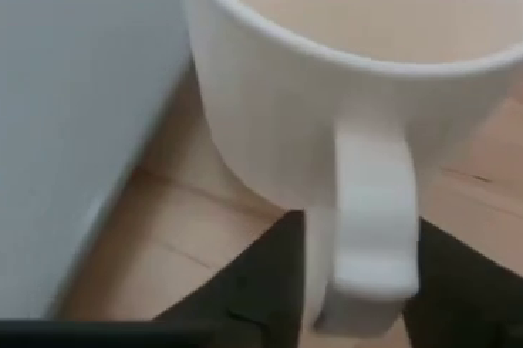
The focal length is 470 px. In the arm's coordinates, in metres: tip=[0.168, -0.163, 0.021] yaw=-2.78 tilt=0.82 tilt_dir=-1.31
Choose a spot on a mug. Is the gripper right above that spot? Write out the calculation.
Mug: pixel (374, 17)
Going straight down, the gripper lands at: (350, 227)
Error right in the picture ~ 0.013 m
Error up in the picture ~ 0.075 m
Picture right, in the arm's axes = (cos(yaw), sin(yaw)) = (cos(-2.78), sin(-2.78)) = (-0.935, -0.354)
Picture up, in the arm's axes = (-sin(yaw), cos(yaw)) = (0.354, -0.935)
Move = error right * picture right + error up * picture up = 0.013 * (-0.935, -0.354) + 0.075 * (0.354, -0.935) = (0.014, -0.075) m
Goal = tip + move = (0.168, -0.163) + (0.014, -0.075) = (0.182, -0.238) m
Length of the move = sqrt(0.014**2 + (-0.075)**2) = 0.076 m
Lined up (within 0.02 m)? 0.076 >= 0.02, so no
